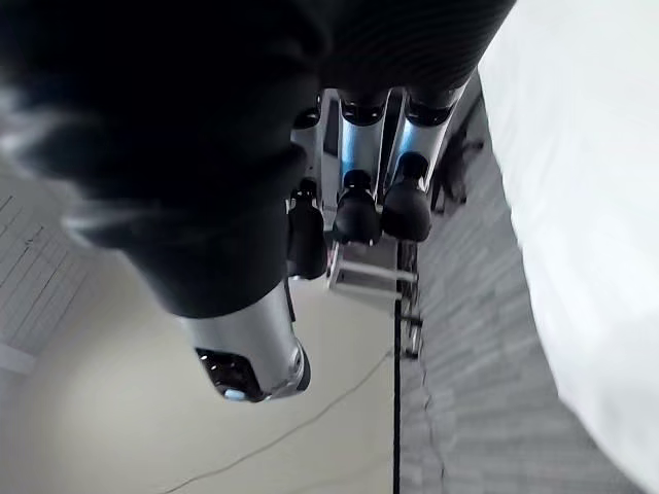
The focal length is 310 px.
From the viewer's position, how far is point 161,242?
0.062 m

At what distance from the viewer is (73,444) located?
1.866m

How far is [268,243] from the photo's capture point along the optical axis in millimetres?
75

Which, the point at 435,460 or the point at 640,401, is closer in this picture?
the point at 640,401

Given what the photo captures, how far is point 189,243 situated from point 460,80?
87 mm

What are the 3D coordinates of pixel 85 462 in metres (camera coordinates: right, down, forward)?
(-1.400, 1.215, 1.827)

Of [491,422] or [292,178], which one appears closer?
[292,178]

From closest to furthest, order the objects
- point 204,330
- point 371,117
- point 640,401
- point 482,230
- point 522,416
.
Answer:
1. point 204,330
2. point 371,117
3. point 640,401
4. point 522,416
5. point 482,230

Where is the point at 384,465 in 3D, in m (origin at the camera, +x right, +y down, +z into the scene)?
(0.412, 1.343, 2.016)

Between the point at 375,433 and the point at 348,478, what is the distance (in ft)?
1.028

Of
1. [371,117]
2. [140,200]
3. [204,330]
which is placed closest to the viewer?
[140,200]

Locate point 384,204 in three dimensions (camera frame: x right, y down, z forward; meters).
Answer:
(0.028, -0.024, 0.138)

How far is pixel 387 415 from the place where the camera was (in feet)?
7.122

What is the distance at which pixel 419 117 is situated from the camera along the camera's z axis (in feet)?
0.414

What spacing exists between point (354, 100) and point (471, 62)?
5.0cm

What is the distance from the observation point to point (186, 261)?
68 mm

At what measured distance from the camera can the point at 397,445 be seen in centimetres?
206.6

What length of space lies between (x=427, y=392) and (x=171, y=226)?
1.972 m

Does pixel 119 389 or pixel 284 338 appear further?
pixel 119 389

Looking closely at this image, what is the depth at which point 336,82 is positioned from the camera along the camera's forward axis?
0.249ft

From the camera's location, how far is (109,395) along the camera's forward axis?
200.0cm

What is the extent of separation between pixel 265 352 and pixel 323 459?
2263 millimetres
